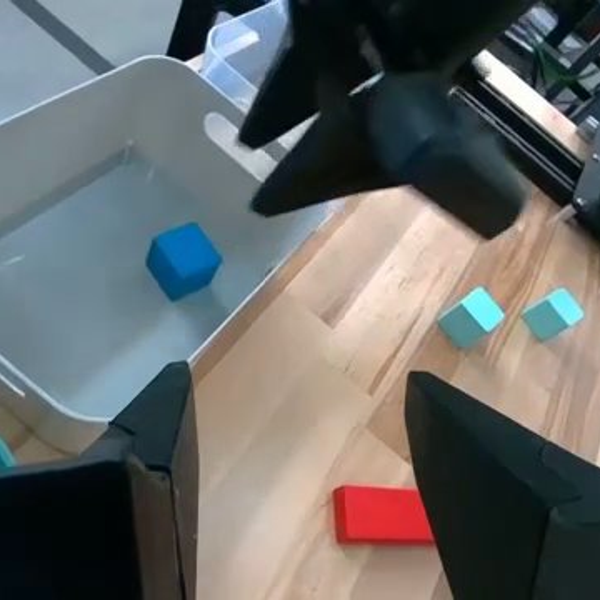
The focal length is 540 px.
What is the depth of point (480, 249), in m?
0.47
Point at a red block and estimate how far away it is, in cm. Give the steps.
Location: (382, 517)
Opposite edges: (383, 489), (383, 544)
Apparent span = 544 − 489 = 55 px
Actual span ≈ 2.9 cm
Distance = focal length × actual span / apparent span = 540 × 2.9 / 55 = 28.5 cm
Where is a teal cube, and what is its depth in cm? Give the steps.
Location: (475, 315)
Opposite edges: (449, 335), (494, 301)
Apparent span = √((494 − 449)² + (335 − 301)²) = 56 px
Actual span ≈ 4.1 cm
Distance = focal length × actual span / apparent span = 540 × 4.1 / 56 = 39.5 cm
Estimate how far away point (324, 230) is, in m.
0.41
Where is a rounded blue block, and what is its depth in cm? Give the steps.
Location: (182, 255)
Opposite edges: (164, 232), (200, 287)
Apparent span = √((200 − 164)² + (287 − 232)²) = 66 px
Actual span ≈ 3.7 cm
Distance = focal length × actual span / apparent span = 540 × 3.7 / 66 = 30.3 cm
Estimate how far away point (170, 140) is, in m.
0.34
